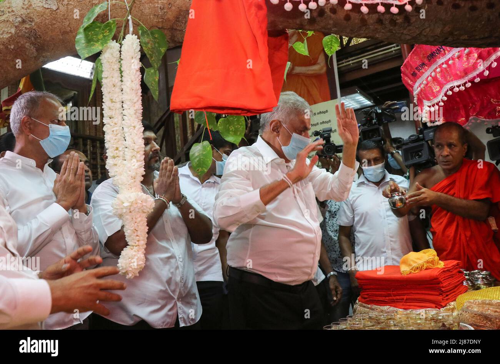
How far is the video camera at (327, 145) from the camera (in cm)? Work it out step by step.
Endpoints: (324, 127), (331, 156)
Real size ≈ 23.0 cm
Apparent size = sqrt((331 - 324)^2 + (156 - 127)^2) = 30 px
Focal length ≈ 460 px
Depth = focal length * real size / apparent size = 460 * 23.0 / 30 = 352.7 cm
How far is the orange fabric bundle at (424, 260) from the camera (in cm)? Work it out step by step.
Endpoints: (400, 271), (443, 262)
Real size ≈ 21.4 cm
Apparent size = sqrt((443 - 400)^2 + (271 - 262)^2) = 44 px
Depth = focal length * real size / apparent size = 460 * 21.4 / 44 = 223.7 cm
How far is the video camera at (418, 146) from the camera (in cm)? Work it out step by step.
Endpoints: (424, 125), (424, 167)
Real size ≈ 32.1 cm
Apparent size = 167 - 125 = 42 px
Depth = focal length * real size / apparent size = 460 * 32.1 / 42 = 351.6 cm
